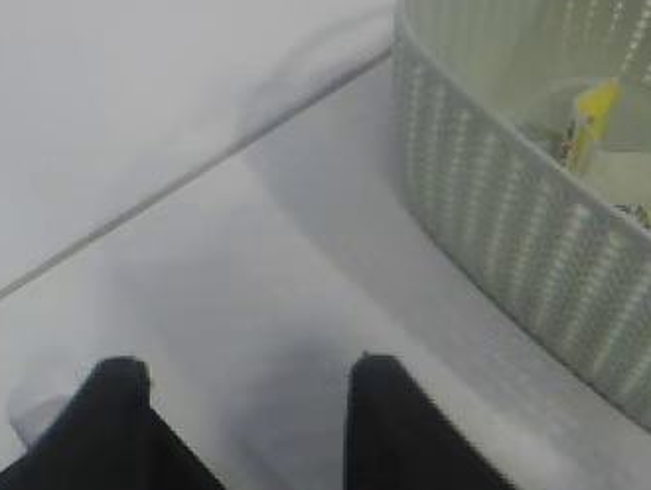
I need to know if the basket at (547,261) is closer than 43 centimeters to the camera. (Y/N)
Y
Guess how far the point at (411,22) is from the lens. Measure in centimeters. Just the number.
32.8
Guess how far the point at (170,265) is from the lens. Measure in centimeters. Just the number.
35.2
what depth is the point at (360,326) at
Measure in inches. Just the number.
13.6
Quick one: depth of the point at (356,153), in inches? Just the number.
15.4
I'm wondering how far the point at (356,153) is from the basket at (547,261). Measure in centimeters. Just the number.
11.2
